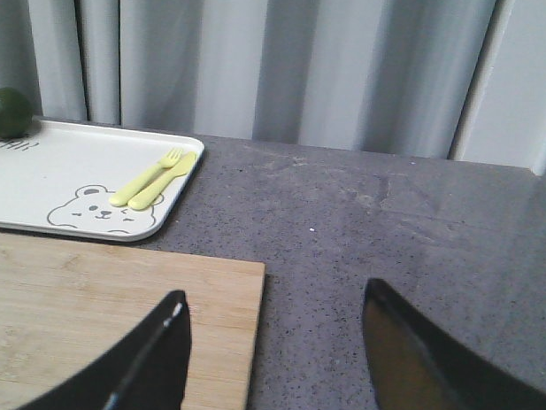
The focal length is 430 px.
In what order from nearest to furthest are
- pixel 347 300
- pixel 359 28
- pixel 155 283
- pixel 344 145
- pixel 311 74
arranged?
pixel 155 283 → pixel 347 300 → pixel 359 28 → pixel 311 74 → pixel 344 145

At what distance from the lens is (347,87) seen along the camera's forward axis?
684mm

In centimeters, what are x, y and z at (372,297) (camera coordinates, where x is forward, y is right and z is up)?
(10.3, 2.4, -2.2)

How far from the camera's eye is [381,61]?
25.82 inches

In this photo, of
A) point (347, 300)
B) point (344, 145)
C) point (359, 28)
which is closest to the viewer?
point (347, 300)

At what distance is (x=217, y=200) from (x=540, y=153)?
50.8 cm

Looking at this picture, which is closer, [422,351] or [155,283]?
[422,351]

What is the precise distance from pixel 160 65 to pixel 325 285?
469mm

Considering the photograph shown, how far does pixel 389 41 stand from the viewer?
64.4 cm

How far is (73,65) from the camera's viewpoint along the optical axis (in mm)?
687

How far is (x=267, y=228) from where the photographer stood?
0.497 meters

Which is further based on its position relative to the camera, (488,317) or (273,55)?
(273,55)

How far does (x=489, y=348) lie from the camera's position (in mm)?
369

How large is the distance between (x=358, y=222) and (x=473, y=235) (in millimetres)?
135

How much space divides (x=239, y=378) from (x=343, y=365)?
0.282ft

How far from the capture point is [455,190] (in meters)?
0.616

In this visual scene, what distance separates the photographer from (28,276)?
0.371 m

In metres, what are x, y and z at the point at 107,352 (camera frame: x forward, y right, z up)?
(0.084, -0.031, -0.028)

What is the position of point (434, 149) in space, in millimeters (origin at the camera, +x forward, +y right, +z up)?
(716, 264, 91)

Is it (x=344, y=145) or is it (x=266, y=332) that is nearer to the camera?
(x=266, y=332)

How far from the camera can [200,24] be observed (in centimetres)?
66.6

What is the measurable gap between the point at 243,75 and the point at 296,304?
42.0 cm

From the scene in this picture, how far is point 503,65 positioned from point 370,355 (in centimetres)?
64.8
